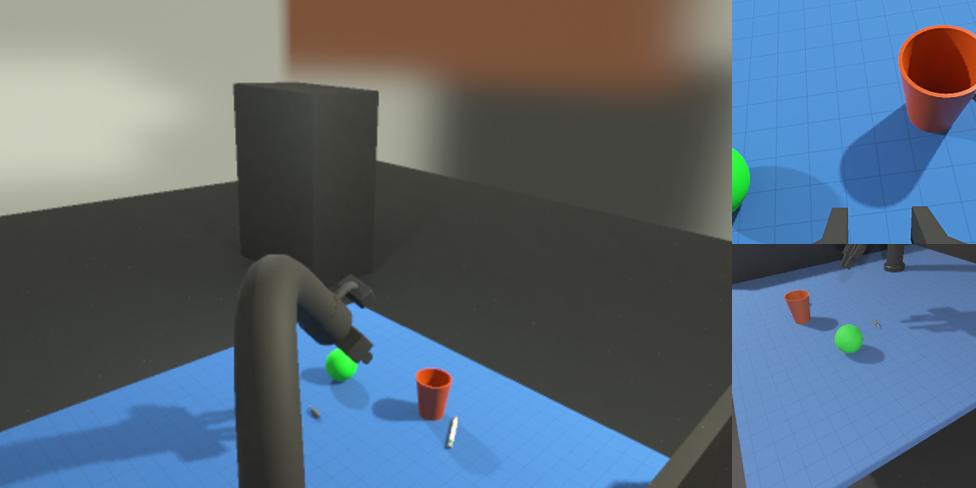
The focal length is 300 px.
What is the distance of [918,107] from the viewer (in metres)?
0.245

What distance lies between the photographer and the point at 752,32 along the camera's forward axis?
1.238ft

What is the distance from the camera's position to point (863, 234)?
0.251m

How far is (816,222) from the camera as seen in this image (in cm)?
26.0

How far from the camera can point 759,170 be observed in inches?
11.40

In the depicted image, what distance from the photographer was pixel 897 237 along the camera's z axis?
0.809ft

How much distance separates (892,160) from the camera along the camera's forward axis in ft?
0.913

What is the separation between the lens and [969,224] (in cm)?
24.4

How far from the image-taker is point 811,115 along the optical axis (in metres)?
0.311
